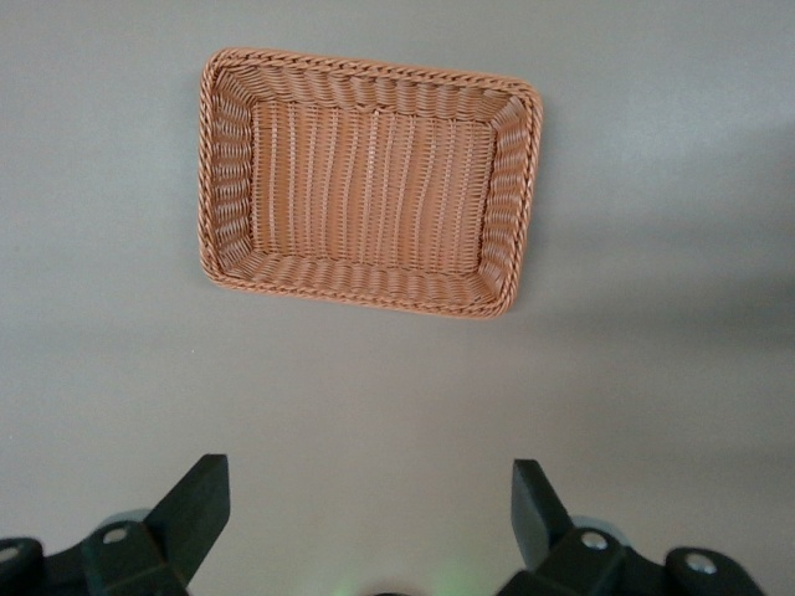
### Before the grasp: does the wicker basket near x=370, y=76 fit within a 20 inches grip aperture?
Yes

### how long is the wicker basket near x=370, y=76 actually, not in the image
About 13.6 inches

### What's the distance from my viewpoint to the wicker basket near x=370, y=76?
About 18.8 inches

